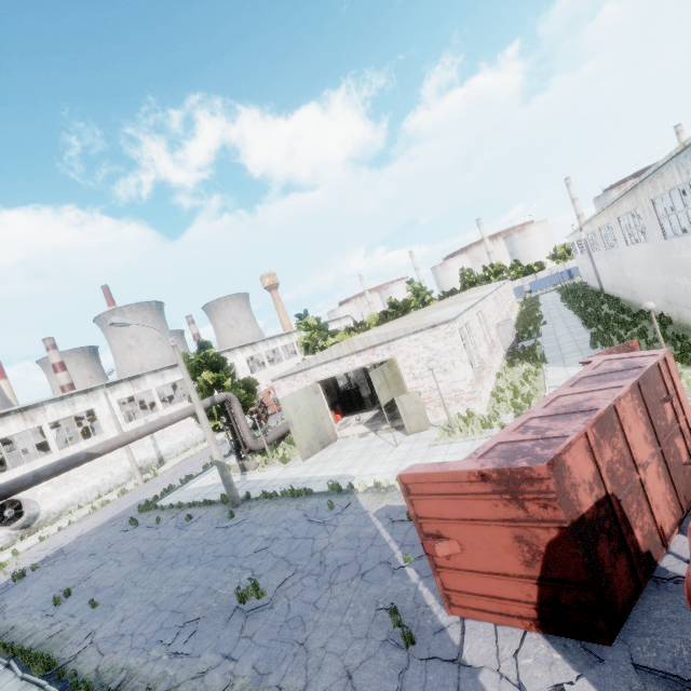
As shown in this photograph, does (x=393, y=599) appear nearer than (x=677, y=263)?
Yes

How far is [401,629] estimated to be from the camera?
671cm

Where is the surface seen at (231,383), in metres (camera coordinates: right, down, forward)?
(-7.97, 2.68, 24.17)

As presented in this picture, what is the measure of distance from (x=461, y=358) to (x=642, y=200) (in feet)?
42.1

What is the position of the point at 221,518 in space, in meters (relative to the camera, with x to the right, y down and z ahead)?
(-5.80, 8.13, 16.22)

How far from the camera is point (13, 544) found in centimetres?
2608

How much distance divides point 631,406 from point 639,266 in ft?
71.5

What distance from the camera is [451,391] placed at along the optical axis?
17734 millimetres

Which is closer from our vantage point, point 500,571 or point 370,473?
point 500,571

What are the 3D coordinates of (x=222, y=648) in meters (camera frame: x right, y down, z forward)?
(-3.00, 7.40, 8.45)

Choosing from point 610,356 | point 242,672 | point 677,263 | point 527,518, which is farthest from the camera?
point 677,263

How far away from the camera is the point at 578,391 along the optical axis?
24.8 feet

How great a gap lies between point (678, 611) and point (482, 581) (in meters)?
2.95

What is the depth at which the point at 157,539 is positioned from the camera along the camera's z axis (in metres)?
16.9

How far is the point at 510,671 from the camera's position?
5637 millimetres

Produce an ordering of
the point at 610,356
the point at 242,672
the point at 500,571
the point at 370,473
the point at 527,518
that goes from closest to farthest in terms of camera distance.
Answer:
the point at 527,518
the point at 500,571
the point at 242,672
the point at 610,356
the point at 370,473

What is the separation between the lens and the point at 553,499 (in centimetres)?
540

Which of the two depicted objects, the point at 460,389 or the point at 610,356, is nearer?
the point at 610,356

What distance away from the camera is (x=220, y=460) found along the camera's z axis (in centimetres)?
1705

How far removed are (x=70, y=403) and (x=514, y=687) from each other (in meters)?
38.1

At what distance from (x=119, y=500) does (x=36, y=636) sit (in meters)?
17.5

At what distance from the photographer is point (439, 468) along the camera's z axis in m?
6.47

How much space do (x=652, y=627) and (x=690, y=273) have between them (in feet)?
54.4
